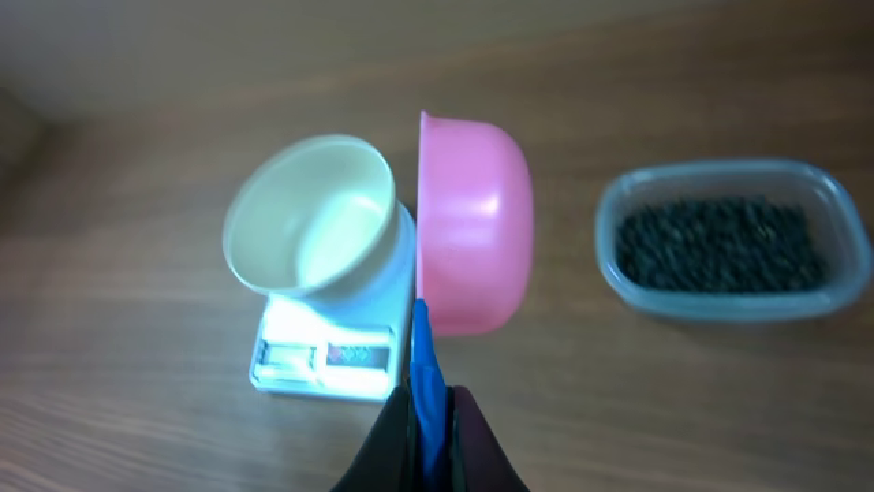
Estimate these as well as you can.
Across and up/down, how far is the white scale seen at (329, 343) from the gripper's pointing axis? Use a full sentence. In gripper coordinates, pointing the fingers straight at the white scale seen at (329, 343) calls for a shift of 98 mm left and 185 mm down.
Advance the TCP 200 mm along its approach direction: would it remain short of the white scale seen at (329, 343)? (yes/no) Yes.
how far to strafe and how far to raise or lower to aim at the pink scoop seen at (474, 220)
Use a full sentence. Relative to where the gripper currently aims, the pink scoop seen at (474, 220) lies 10 mm right and 31 mm up.
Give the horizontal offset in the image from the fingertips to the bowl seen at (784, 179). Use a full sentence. The TCP must translate sideways to align with the bowl seen at (784, 179), by 258 mm right.
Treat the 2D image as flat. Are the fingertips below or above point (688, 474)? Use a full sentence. In the 2D image, the fingertips are above point (688, 474).
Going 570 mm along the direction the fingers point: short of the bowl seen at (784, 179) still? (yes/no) No.
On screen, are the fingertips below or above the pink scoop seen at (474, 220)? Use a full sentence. In the photo, the fingertips are below the pink scoop seen at (474, 220).
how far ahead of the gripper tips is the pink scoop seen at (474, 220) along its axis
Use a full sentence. Depth-wise, along the approach, the pink scoop seen at (474, 220) lies in front of the fingers by 32 mm.
